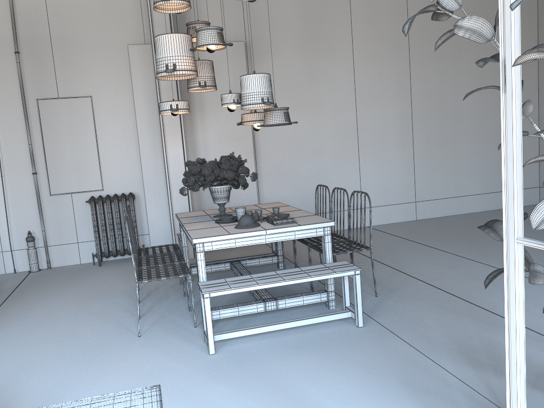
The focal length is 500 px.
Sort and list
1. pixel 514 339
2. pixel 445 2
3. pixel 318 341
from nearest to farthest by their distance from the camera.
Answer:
pixel 514 339, pixel 445 2, pixel 318 341

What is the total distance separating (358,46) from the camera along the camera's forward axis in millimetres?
7950

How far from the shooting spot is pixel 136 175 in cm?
725

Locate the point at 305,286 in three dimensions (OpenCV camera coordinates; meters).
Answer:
(0.34, 0.86, 5.18)

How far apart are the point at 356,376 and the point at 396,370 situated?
270 mm

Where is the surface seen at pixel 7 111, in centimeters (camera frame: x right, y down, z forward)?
(-358, -125, 673)

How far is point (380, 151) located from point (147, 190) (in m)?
3.79

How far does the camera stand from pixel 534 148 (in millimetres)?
9005

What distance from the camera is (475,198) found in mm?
8788

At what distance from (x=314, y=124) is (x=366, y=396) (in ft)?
18.1

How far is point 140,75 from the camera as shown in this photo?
22.9ft

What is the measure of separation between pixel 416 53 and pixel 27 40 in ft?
19.2

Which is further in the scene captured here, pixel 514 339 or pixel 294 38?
pixel 294 38

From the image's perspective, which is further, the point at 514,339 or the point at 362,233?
the point at 362,233

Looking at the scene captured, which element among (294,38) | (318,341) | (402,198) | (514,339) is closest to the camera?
(514,339)

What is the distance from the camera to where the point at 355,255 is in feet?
20.8

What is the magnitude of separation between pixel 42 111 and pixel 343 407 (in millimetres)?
5894

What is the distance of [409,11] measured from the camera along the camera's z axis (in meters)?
8.11

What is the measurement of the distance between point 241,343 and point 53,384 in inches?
52.9

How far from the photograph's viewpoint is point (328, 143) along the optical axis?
26.2ft

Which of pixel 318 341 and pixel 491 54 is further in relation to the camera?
pixel 491 54

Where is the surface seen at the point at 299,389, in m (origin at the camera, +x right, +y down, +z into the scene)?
(0.17, 1.14, 3.05)

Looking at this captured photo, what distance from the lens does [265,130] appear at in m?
7.69
